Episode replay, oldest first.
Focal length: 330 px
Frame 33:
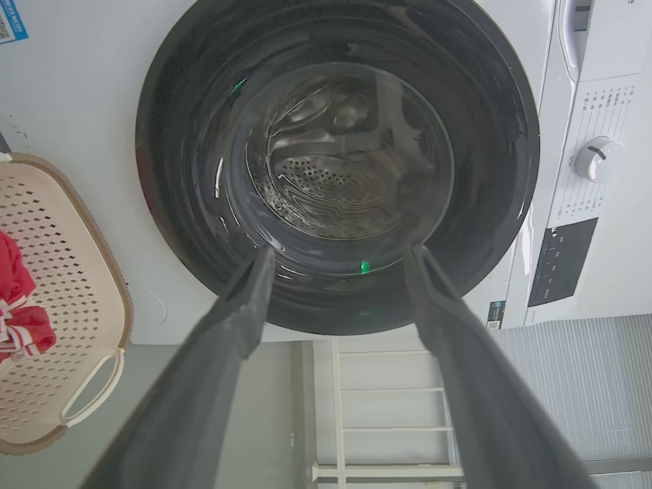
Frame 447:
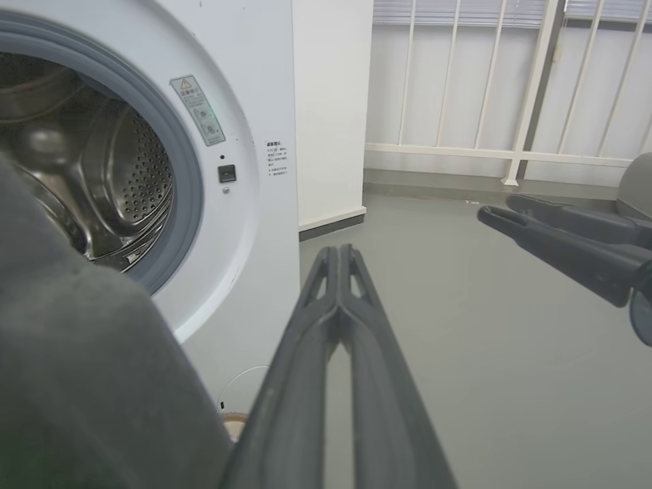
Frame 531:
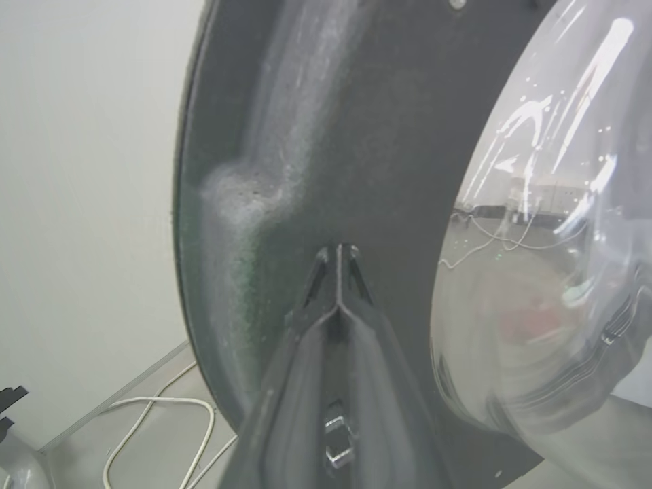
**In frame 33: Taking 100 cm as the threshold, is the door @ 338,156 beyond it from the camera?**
Nope.

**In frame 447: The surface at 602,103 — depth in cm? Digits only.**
132.9

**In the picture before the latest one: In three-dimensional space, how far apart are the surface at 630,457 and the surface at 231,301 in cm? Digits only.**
78.4

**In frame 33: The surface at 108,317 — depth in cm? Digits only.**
52.0

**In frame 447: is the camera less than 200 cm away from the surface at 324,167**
Yep.

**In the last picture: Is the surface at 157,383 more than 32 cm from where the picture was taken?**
Yep.

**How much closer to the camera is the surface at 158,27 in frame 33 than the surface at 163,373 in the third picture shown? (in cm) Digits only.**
39.3

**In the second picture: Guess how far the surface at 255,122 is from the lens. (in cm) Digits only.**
42.1

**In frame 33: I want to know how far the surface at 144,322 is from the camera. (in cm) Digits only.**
65.0

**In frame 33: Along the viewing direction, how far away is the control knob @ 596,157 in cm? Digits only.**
39.0

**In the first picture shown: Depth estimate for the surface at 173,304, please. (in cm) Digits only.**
61.3

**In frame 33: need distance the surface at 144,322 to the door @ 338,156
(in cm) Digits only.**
48.4

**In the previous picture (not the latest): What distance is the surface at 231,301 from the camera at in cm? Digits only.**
51.2

